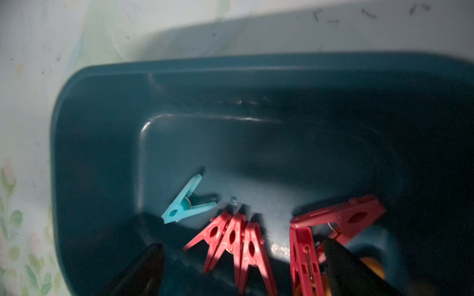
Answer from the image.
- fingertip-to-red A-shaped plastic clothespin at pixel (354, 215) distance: 0.08 m
